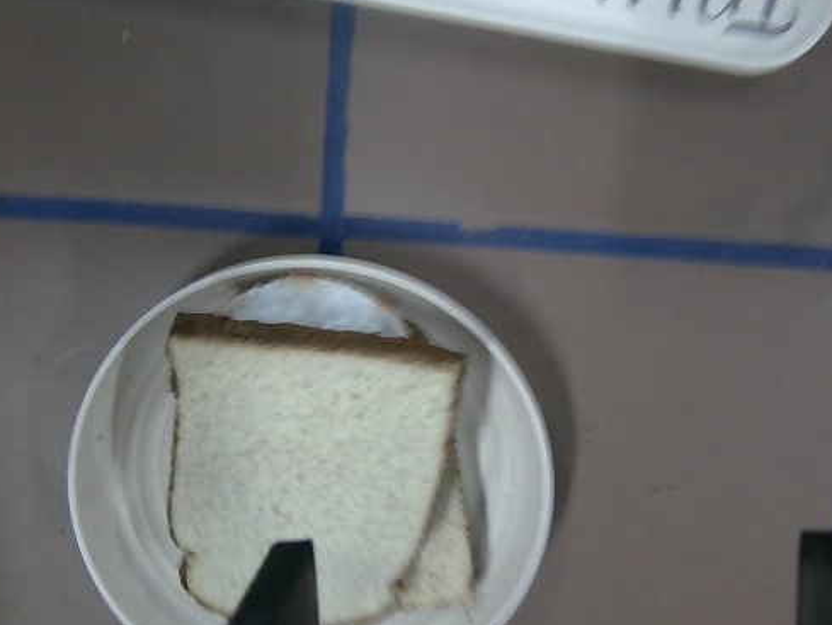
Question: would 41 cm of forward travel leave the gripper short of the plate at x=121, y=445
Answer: No

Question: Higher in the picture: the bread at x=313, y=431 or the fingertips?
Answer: The bread at x=313, y=431

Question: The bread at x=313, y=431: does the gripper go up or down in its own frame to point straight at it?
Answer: Down

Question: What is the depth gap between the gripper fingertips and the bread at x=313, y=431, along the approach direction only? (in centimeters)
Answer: 14.1 cm

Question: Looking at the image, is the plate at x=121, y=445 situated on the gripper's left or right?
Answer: Left

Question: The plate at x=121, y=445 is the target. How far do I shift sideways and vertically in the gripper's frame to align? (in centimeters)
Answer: 17.2 cm to the left, 3.9 cm down

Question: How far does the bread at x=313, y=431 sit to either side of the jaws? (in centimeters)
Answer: 8.1 cm to the left

